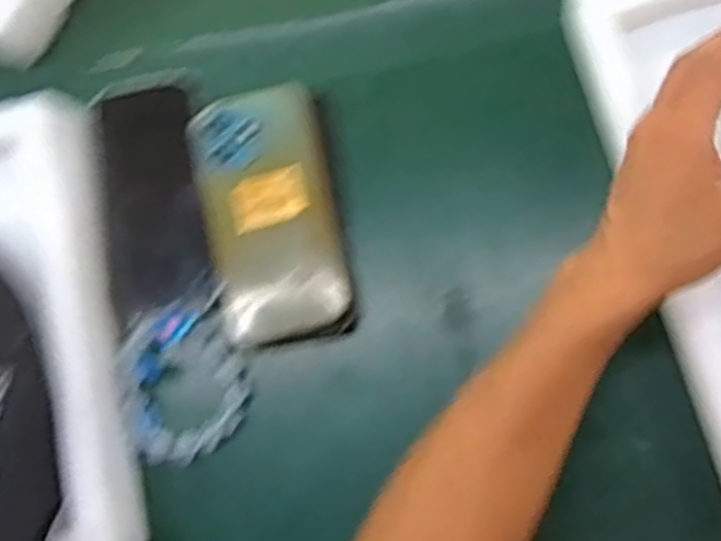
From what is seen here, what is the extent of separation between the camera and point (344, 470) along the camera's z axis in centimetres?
52.2

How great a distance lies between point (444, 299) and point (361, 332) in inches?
2.26

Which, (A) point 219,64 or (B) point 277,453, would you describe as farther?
(A) point 219,64

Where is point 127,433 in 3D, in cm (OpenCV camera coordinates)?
(-13.7, 9.7, 54.0)

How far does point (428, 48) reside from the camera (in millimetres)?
576

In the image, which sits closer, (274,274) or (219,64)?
(274,274)

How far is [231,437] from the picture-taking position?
0.535 metres

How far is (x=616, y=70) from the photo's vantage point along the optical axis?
1.605ft

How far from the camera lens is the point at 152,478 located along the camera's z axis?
1.780ft

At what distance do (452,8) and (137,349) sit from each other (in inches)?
12.33

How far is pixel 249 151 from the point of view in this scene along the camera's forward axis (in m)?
0.547

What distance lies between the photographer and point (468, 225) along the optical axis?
547 millimetres

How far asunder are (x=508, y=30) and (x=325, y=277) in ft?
0.705

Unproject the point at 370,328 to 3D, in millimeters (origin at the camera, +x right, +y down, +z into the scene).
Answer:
(9, 37, 536)

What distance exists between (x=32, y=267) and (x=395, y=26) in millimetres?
283

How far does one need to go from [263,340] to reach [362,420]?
0.080 metres

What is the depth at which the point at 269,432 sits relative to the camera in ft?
1.753

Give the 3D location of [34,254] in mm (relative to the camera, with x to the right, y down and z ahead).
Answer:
(-193, -12, 539)

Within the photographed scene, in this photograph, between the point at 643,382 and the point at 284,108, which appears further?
the point at 284,108

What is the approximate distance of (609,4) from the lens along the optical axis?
489mm

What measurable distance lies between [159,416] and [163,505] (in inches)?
2.08
